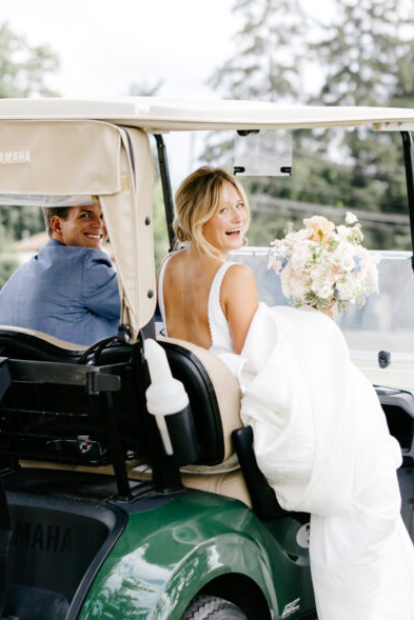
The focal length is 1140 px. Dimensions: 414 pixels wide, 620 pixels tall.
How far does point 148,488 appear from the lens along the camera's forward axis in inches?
135

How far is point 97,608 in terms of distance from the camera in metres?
3.03

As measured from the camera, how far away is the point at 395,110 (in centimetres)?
404

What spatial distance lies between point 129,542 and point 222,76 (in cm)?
3630

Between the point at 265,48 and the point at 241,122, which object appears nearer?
the point at 241,122

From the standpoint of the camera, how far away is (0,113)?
10.5 ft

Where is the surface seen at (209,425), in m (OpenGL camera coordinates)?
(0.01, -0.34, -3.33)

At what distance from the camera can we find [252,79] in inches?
1509

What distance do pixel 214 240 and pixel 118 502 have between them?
92cm

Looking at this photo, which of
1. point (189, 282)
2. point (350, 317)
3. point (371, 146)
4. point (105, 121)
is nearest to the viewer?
point (105, 121)

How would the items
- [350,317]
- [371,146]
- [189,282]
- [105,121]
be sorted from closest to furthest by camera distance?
1. [105,121]
2. [189,282]
3. [350,317]
4. [371,146]

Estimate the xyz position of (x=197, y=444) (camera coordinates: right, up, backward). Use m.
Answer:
(-0.03, -0.39, -3.32)

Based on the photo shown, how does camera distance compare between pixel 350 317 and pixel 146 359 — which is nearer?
pixel 146 359

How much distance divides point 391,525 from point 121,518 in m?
0.88

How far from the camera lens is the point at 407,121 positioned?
4.07m

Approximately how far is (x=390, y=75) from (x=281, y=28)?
14.3ft

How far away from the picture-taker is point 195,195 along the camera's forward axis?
3.71 m

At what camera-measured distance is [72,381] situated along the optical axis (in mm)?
3098

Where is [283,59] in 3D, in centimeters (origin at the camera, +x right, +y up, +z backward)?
(259, 845, -3870)

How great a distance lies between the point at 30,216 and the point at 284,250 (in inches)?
1169

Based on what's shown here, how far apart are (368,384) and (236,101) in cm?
100

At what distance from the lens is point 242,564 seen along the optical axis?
3286mm

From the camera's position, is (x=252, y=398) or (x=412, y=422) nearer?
(x=252, y=398)
